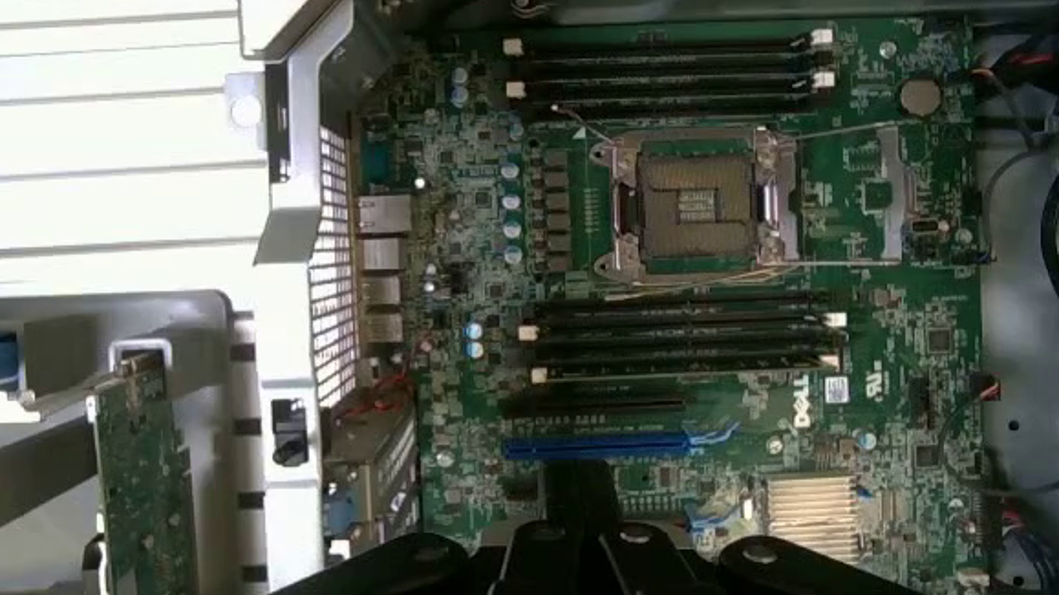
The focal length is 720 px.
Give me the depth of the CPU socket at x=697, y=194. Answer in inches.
13.9 in
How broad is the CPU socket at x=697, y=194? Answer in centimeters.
8.5 cm
